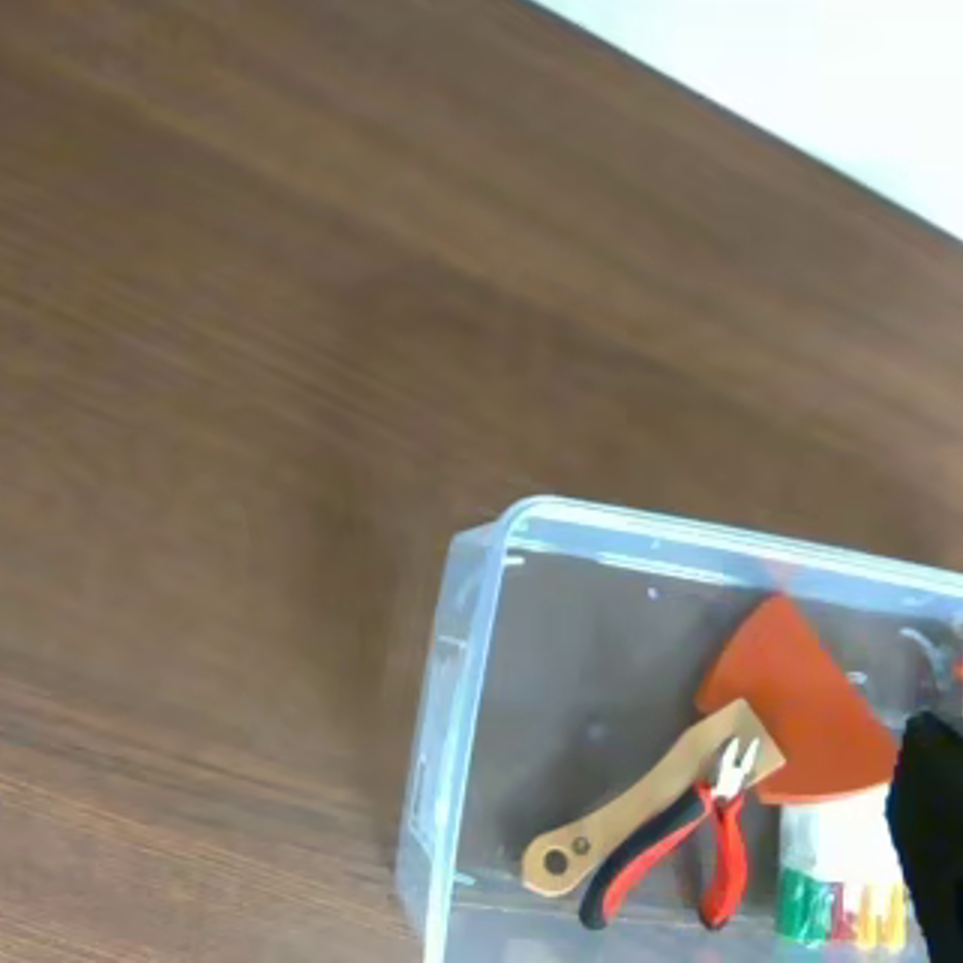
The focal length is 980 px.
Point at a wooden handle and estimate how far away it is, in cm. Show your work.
Location: (565, 853)
Edges: (523, 872), (764, 730)
Apparent size = sqrt((764 - 523)^2 + (872 - 730)^2) = 280 px
Actual size: about 12.7 cm
Depth = focal length * actual size / apparent size = 980 * 12.7 / 280 = 44.5 cm
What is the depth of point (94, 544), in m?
0.411
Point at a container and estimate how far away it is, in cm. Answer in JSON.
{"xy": [598, 592], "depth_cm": 46.9}
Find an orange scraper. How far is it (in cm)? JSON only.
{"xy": [778, 673], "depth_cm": 46.4}
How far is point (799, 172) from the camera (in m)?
0.535
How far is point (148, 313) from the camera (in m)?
0.430
